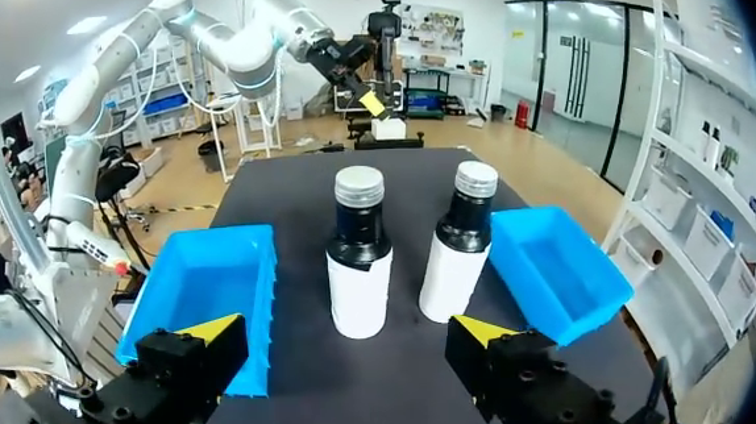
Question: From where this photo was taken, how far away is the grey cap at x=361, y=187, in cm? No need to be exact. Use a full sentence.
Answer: The grey cap at x=361, y=187 has a depth from the camera of 21 cm.

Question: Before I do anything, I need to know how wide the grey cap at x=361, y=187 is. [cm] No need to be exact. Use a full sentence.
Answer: The true width of the grey cap at x=361, y=187 is 4 cm.

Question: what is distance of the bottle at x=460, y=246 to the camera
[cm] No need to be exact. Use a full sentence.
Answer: The distance between the lens and the bottle at x=460, y=246 is 26 cm.

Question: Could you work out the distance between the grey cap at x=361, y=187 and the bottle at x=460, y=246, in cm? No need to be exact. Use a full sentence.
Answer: Measured in 3D, the distance from the grey cap at x=361, y=187 to the bottle at x=460, y=246 is 12 cm.

